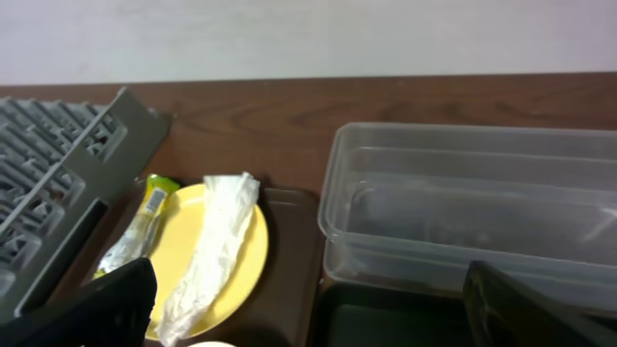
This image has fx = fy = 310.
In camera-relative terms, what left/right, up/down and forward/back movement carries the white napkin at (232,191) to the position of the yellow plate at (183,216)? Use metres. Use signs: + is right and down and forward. [-0.073, 0.035, 0.036]
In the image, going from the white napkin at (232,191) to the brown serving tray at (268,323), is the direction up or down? down
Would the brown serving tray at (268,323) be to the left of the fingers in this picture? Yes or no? Yes
